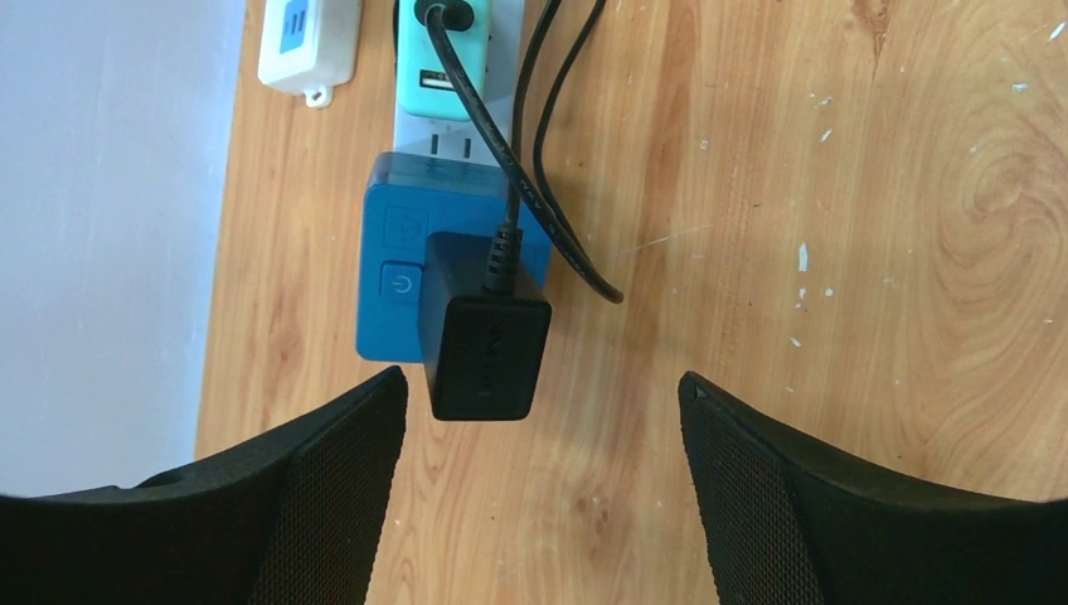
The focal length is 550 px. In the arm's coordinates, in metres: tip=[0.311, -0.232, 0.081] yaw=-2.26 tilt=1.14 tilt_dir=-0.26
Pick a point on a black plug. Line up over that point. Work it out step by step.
Black plug: pixel (484, 328)
Where the gripper would land: (541, 375)
Offset right in the image ≈ 0.005 m (measured in the arm's xy plane; from this camera angle, the point appears left of the landing spot)
Offset up in the image ≈ 0.012 m
Image right, in the arm's axes = (cos(yaw), sin(yaw)) = (cos(-2.26), sin(-2.26)) = (-0.636, -0.772)
Image up, in the arm's axes = (-sin(yaw), cos(yaw)) = (0.772, -0.636)
Move = offset right * image right + offset up * image up = 0.005 * (-0.636, -0.772) + 0.012 * (0.772, -0.636) = (0.006, -0.011) m
Goal = tip + move = (0.311, -0.232) + (0.006, -0.011) = (0.317, -0.243) m
Distance to move = sqrt(0.006^2 + (-0.011)^2) = 0.013 m
Lined up before the move (within 0.02 m)? 0.013 < 0.02, so yes
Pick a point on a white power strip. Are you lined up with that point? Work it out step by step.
White power strip: pixel (309, 38)
Where the gripper would land: (541, 375)
Offset right in the image ≈ -0.218 m
Offset up in the image ≈ 0.199 m
Image right, in the arm's axes = (cos(yaw), sin(yaw)) = (cos(-2.26), sin(-2.26)) = (-0.636, -0.772)
Image up, in the arm's axes = (-sin(yaw), cos(yaw)) = (0.772, -0.636)
Move = offset right * image right + offset up * image up = -0.218 * (-0.636, -0.772) + 0.199 * (0.772, -0.636) = (0.292, 0.042) m
Goal = tip + move = (0.311, -0.232) + (0.292, 0.042) = (0.603, -0.190) m
Distance to move = sqrt(0.292^2 + 0.042^2) = 0.295 m
Lined up (within 0.02 m)? 0.295 >= 0.02, so no
